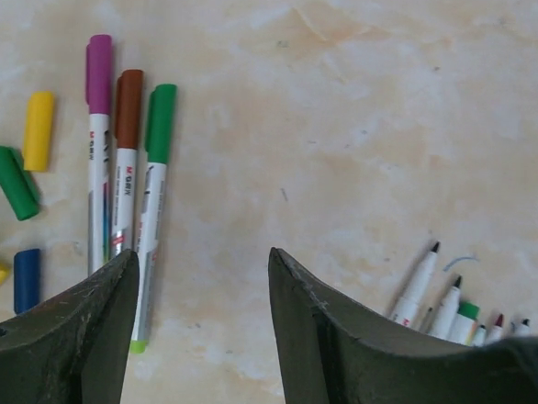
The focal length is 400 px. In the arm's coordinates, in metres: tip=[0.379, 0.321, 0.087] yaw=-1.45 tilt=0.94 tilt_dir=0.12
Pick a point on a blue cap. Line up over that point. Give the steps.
Blue cap: pixel (27, 258)
Where the gripper would land: (205, 249)
Error right in the picture ≈ -0.092 m
Error up in the picture ≈ -0.006 m
Picture right, in the arm's axes = (cos(yaw), sin(yaw)) = (cos(-1.45), sin(-1.45)) = (0.121, -0.993)
Picture up, in the arm's axes = (-sin(yaw), cos(yaw)) = (0.993, 0.121)
Move = error right × picture right + error up × picture up = -0.092 × (0.121, -0.993) + (-0.006) × (0.993, 0.121) = (-0.017, 0.091) m
Goal = tip + move = (0.379, 0.321) + (-0.017, 0.091) = (0.362, 0.412) m
Distance to move = √((-0.017)² + 0.091²) = 0.093 m
Already lined up (within 0.02 m)? 0.093 ≥ 0.02, so no
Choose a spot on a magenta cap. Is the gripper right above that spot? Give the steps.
Magenta cap: pixel (99, 45)
Where the gripper would land: (205, 249)
Error right in the picture ≈ -0.056 m
Error up in the picture ≈ 0.104 m
Picture right, in the arm's axes = (cos(yaw), sin(yaw)) = (cos(-1.45), sin(-1.45)) = (0.121, -0.993)
Picture up, in the arm's axes = (-sin(yaw), cos(yaw)) = (0.993, 0.121)
Move = error right × picture right + error up × picture up = -0.056 × (0.121, -0.993) + 0.104 × (0.993, 0.121) = (0.096, 0.068) m
Goal = tip + move = (0.379, 0.321) + (0.096, 0.068) = (0.475, 0.389) m
Distance to move = √(0.096² + 0.068²) = 0.118 m
Lined up (within 0.02 m)? 0.118 ≥ 0.02, so no
